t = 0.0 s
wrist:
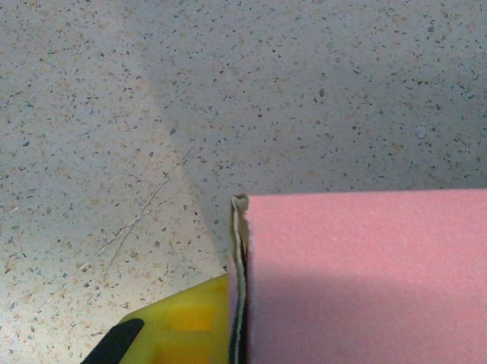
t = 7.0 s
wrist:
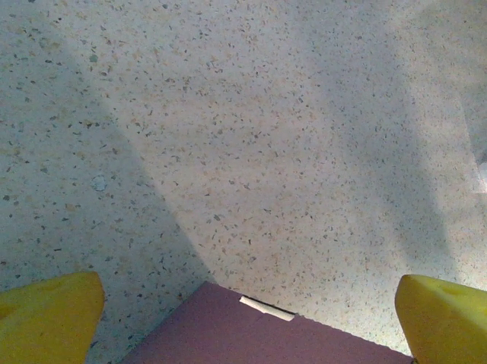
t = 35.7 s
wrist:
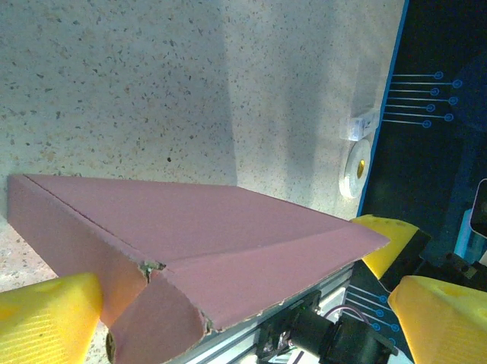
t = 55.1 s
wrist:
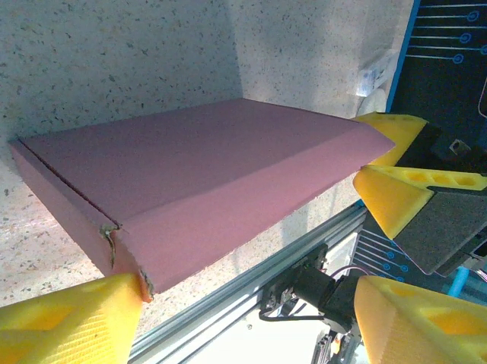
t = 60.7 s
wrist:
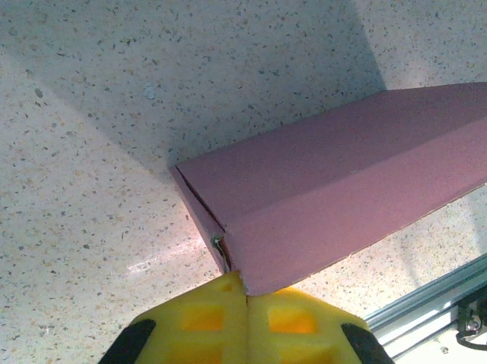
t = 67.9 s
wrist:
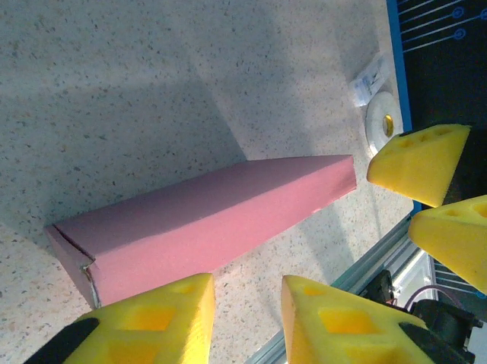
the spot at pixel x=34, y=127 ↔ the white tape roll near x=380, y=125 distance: 492 millimetres
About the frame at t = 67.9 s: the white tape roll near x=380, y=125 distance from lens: 509 millimetres
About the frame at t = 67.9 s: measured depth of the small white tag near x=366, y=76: 466 millimetres
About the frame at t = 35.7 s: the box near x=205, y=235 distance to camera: 120 millimetres
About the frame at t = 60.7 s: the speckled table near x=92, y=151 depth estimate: 194 millimetres
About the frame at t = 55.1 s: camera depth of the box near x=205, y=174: 134 millimetres
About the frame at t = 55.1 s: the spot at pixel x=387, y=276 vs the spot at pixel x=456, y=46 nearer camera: The spot at pixel x=456, y=46
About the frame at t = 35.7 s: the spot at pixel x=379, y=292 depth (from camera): 717 millimetres
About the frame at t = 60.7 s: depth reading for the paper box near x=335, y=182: 100 millimetres
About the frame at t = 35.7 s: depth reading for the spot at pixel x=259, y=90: 311 millimetres
